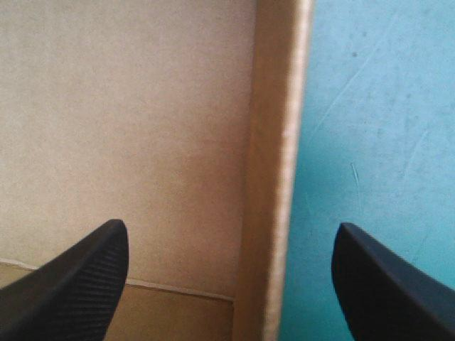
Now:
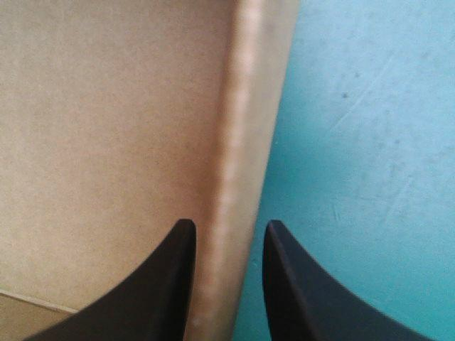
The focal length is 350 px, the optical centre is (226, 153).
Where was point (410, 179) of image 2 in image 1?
[423, 131]
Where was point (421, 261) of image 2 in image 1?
[440, 212]
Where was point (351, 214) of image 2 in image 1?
[369, 171]
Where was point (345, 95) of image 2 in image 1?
[354, 54]
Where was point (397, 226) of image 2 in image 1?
[414, 179]
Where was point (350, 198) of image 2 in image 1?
[367, 154]
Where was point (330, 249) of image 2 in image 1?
[350, 207]
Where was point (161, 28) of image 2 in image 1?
out of view
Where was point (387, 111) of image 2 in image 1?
[396, 66]
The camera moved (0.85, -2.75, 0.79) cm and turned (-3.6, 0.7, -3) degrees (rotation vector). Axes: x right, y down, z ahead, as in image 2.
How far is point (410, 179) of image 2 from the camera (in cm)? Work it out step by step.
In image 1: (423, 131)
Lens distortion: small
Corrected for the turn = (423, 131) rotated by (3.6, -0.7, 3) degrees = (420, 119)
Disparity in y = 119 − 179 = -60 px
Pixels from centre = 119 − 153 = -34 px
Depth = (focal length × move down − pixels from centre × move ahead) ÷ disparity = (350 × (-2.75) − (-34) × 0.79) ÷ (-60) = (-962.5 − (-26.86)) ÷ (-60) = -935.64 ÷ (-60) = 15.6 cm
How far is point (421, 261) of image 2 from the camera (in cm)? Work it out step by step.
In image 1: (440, 212)
Lens distortion: small
Corrected for the turn = (440, 212) rotated by (3.6, -0.7, 3) degrees = (429, 200)
Disparity in y = 200 − 261 = -61 px
Pixels from centre = 200 − 153 = 47 px
Depth = (focal length × move down − pixels from centre × move ahead) ÷ disparity = (350 × (-2.75) − 47 × 0.79) ÷ (-61) = (-962.5 − 37.13) ÷ (-61) = -999.63 ÷ (-61) = 16.4 cm
